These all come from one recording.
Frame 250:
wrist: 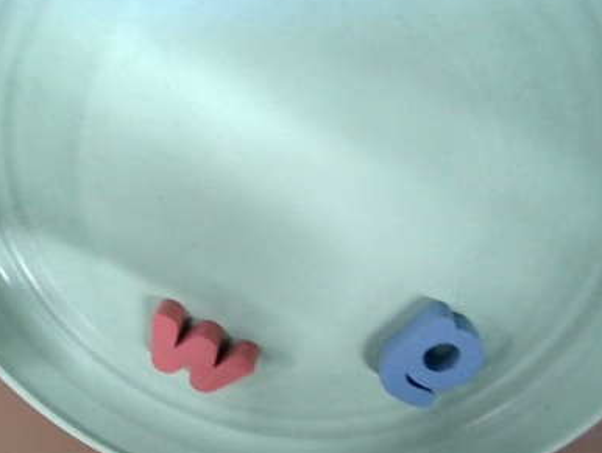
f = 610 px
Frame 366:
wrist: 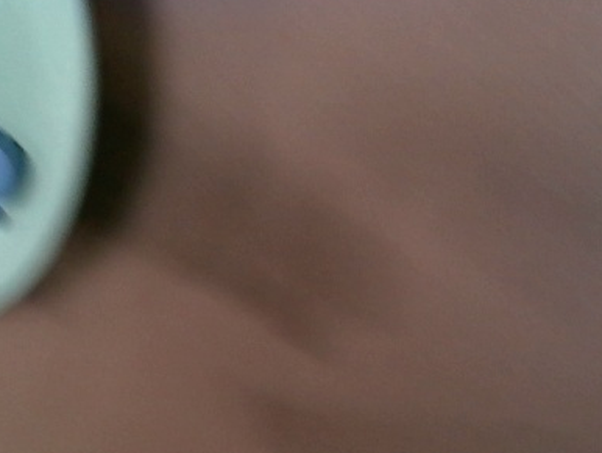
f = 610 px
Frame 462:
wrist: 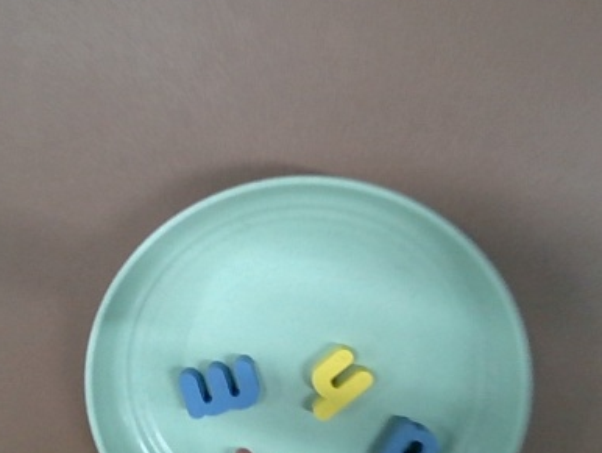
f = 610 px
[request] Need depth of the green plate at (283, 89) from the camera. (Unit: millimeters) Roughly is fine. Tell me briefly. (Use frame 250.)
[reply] About 154 mm from the camera.
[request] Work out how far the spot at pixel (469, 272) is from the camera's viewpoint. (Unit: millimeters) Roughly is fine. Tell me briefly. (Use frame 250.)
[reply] Maybe 172 mm.
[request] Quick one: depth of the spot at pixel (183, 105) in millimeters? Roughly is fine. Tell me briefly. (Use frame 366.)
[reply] Estimated at 182 mm.
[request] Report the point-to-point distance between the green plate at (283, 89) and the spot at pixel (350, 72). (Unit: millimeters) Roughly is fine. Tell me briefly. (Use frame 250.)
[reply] Roughly 17 mm in a straight line.
